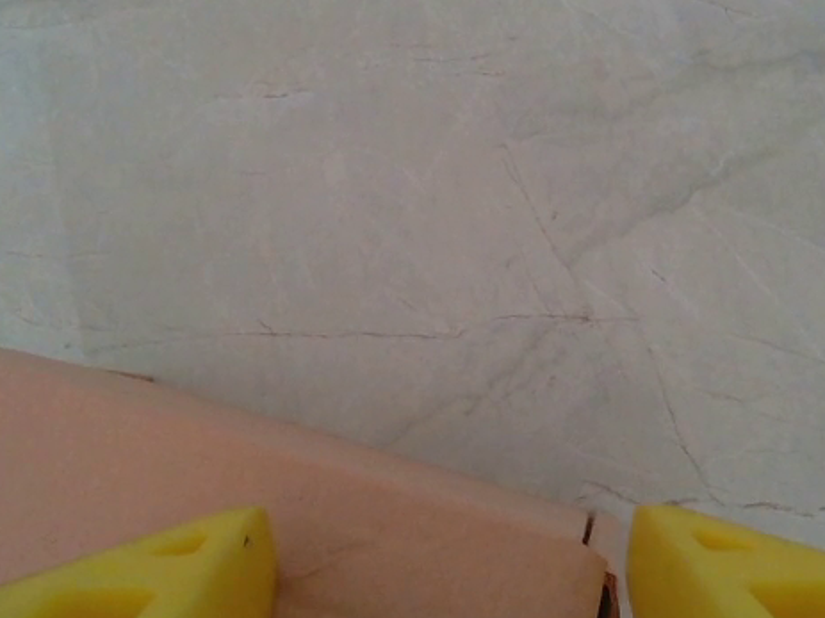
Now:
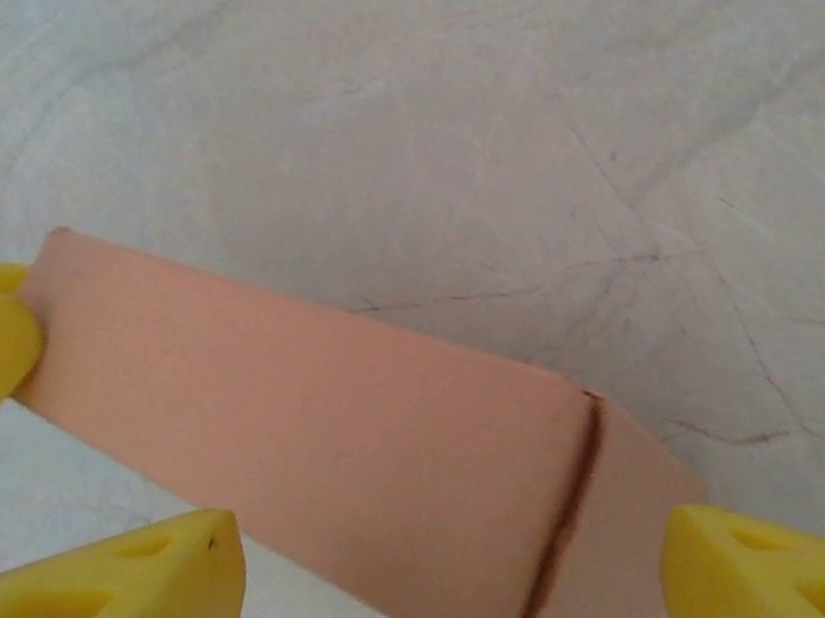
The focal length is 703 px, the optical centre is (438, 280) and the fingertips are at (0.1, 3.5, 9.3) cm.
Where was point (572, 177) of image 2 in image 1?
[511, 228]
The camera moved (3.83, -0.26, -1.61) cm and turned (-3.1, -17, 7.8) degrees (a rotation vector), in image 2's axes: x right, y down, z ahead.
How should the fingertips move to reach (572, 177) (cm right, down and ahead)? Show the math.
Same point in image 1: (511, 228)
Lens distortion: small
Corrected for the turn = (511, 228) rotated by (3.1, 17, -7.8) degrees = (724, 158)
Disparity in x = 724 - 572 = 152 px
Pixels from centre = 724 - 438 = 286 px
Depth = (focal length * move right - pixels from centre * move ahead) / disparity = (703 * 3.83 - 286 * (-1.61)) / 152 = (2692.49 - (-460.46)) / 152 = 3152.95 / 152 = 20.7 cm
Right of the camera = (x - centre x) * depth / focal length = (572 - 438) * 20.7 / 703 = 3.9 cm
Down from the camera = (y - centre y) * depth / focal length = (177 - 280) * 20.7 / 703 = -3.0 cm
Offset = (right, down, depth) - fingertips = (3.9, -3.0, 20.7) - (0.1, 3.5, 9.3) = (3.8, -6.5, 11.4) cm
Between the fingers? no
